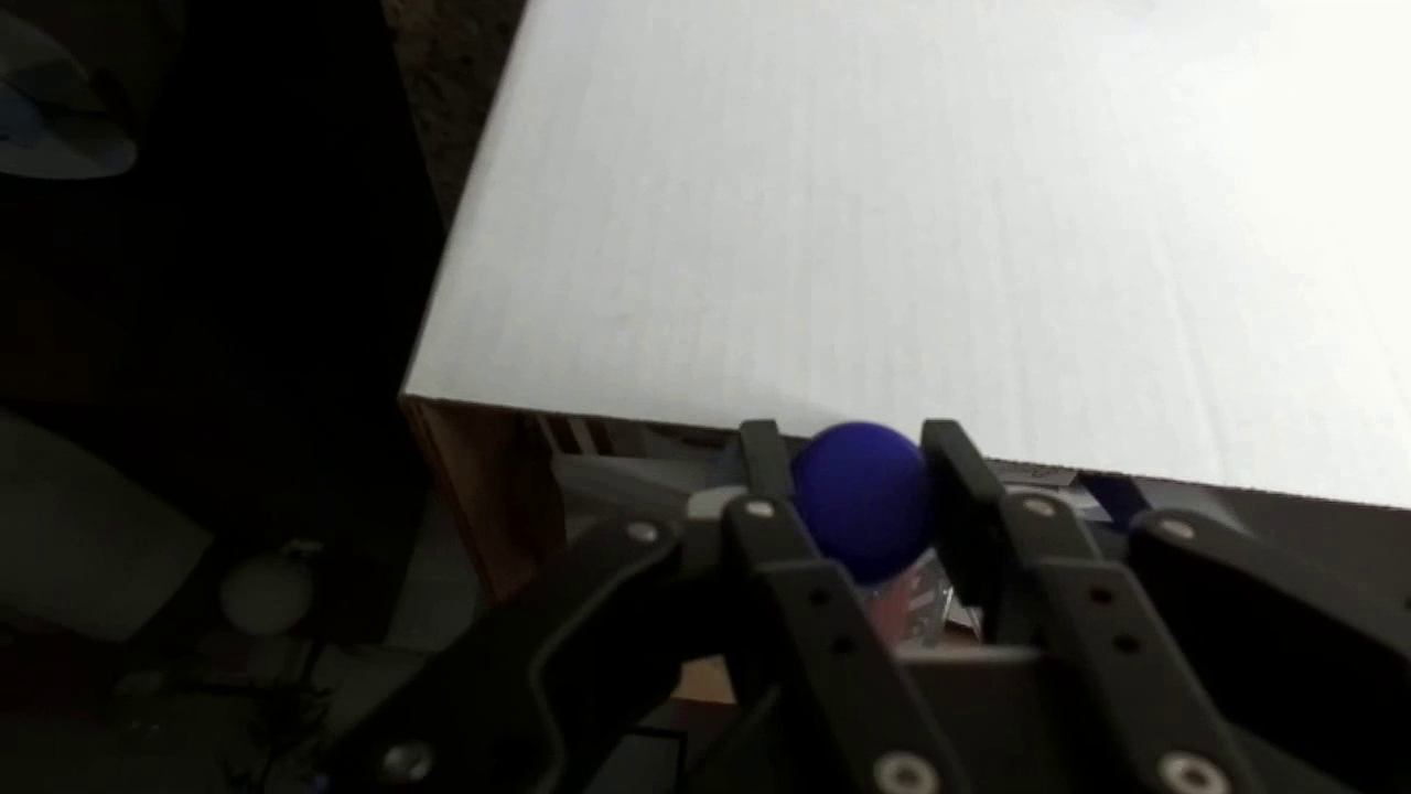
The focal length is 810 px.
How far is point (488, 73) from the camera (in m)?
0.408
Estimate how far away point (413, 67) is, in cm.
41.0
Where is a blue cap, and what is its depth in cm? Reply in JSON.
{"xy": [860, 467], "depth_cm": 14.9}
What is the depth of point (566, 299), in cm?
18.9
